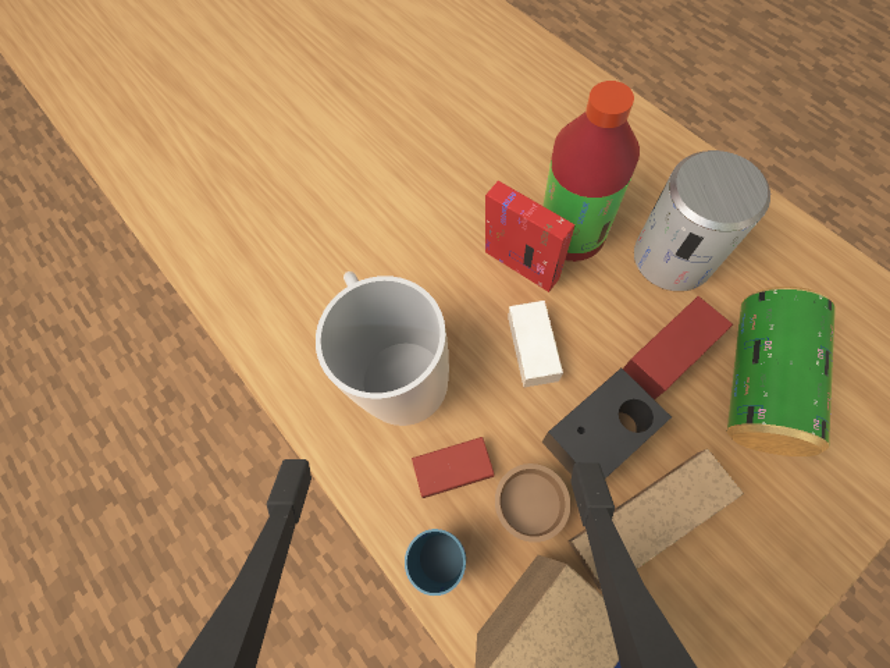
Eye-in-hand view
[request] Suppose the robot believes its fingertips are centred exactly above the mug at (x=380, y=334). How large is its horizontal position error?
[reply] 12 cm
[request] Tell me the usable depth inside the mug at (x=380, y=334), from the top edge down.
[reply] 12 cm
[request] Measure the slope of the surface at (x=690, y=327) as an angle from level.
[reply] 0°
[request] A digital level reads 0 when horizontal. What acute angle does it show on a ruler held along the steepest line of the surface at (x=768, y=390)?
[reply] 37°
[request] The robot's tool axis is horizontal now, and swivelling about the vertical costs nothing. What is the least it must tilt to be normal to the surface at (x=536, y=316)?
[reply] 90°
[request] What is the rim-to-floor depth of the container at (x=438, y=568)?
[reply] 6 cm
